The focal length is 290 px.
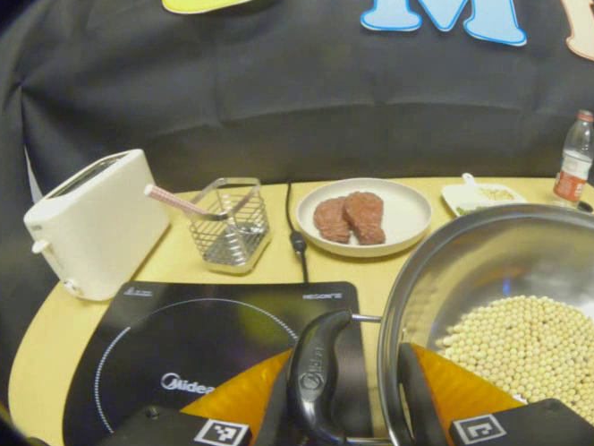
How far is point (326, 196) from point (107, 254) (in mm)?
190

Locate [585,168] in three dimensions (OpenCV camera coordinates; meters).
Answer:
(0.271, -0.063, 0.164)

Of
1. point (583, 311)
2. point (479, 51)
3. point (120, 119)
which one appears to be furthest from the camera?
point (120, 119)

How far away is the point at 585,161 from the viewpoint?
0.160 meters

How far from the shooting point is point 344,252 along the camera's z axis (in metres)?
0.187

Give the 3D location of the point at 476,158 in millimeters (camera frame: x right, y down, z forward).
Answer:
(203, -86, 275)

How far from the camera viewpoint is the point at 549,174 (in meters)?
0.270

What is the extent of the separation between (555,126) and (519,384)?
35.6 cm

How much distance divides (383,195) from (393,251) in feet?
0.284

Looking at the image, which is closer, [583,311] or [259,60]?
[583,311]

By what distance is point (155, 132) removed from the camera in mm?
283

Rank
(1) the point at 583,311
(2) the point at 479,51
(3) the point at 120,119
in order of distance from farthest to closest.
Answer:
(3) the point at 120,119
(2) the point at 479,51
(1) the point at 583,311

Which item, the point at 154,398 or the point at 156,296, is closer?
the point at 154,398

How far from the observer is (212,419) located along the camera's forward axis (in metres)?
0.056

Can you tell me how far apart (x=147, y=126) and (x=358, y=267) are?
282mm

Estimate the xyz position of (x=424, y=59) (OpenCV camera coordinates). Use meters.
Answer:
(0.119, -0.188, 0.222)

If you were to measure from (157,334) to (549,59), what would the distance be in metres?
0.470

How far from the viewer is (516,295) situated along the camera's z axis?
0.118 meters

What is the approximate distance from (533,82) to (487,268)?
0.287 m

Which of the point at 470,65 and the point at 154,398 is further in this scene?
the point at 470,65

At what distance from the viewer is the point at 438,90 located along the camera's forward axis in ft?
0.780

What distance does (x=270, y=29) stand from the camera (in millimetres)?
218

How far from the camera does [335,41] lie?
222 mm
